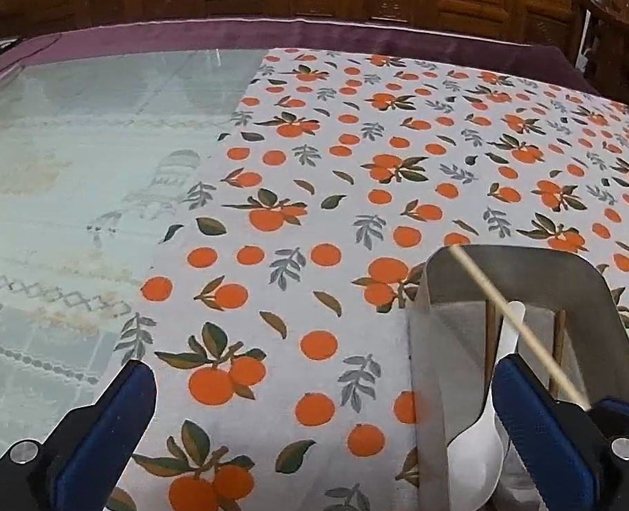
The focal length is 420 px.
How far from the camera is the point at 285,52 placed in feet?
1.910

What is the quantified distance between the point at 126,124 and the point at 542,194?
17.90 inches

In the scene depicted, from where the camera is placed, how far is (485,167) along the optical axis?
0.386 m

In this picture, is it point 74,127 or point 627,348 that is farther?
point 74,127

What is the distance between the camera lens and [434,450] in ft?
0.570

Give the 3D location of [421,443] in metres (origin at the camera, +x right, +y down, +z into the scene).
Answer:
(0.054, 0.097, 0.197)

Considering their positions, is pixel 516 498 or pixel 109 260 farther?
pixel 109 260

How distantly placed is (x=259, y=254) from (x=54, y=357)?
0.165m

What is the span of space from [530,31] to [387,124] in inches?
38.19

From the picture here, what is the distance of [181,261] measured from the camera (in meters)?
0.296

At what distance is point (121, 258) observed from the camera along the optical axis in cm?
30.1

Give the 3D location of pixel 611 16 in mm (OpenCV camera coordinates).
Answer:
(752, -601, 747)

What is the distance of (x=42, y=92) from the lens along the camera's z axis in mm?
529

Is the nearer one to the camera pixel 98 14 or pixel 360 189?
pixel 360 189

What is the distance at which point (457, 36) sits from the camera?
1018 millimetres

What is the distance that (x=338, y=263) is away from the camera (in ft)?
0.978

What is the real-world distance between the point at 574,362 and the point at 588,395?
0.085ft

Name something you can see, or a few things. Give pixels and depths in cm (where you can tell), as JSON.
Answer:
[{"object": "grey metal tray", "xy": [436, 326]}, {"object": "white spoon", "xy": [477, 453], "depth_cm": 18.5}]
